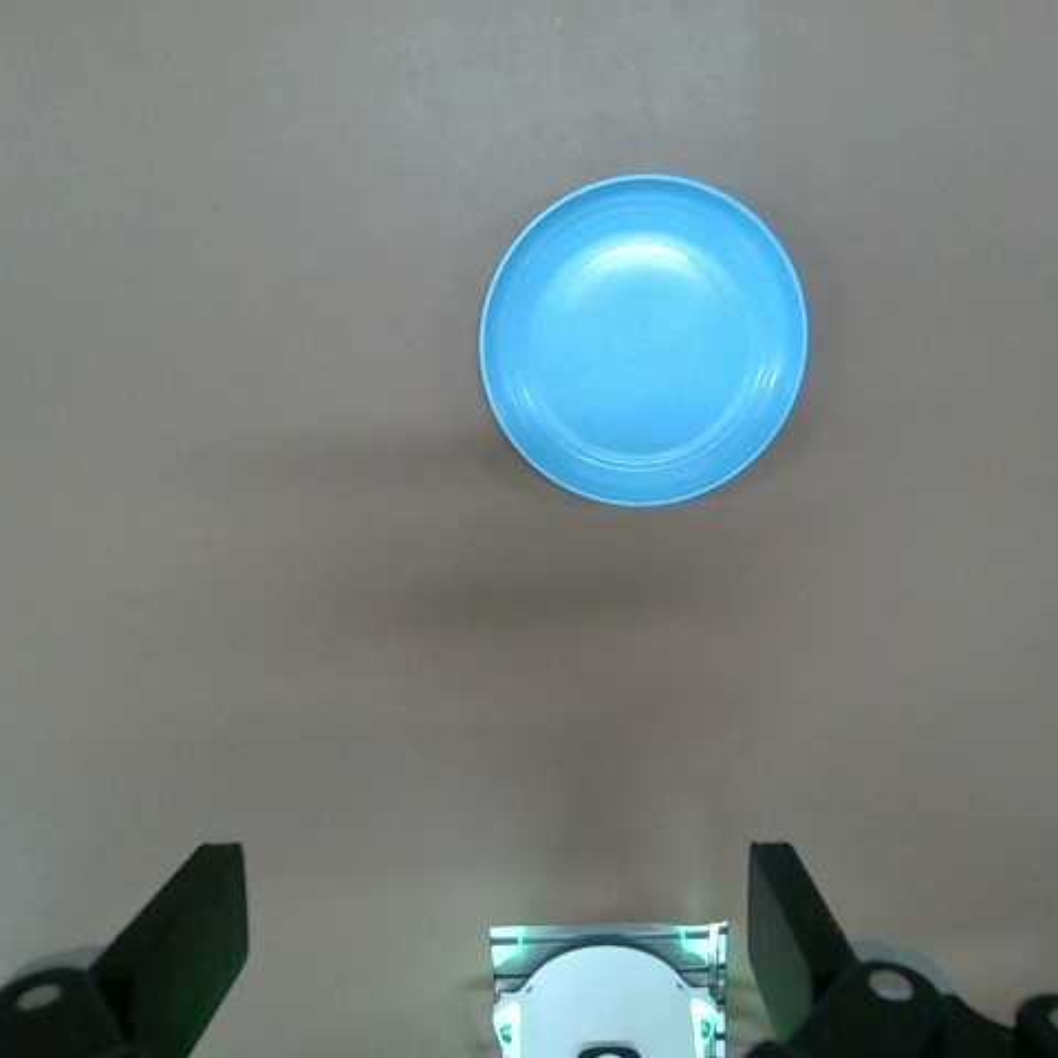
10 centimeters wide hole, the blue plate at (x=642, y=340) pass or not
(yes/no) no
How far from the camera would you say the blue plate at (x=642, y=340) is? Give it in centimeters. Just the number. 52.9
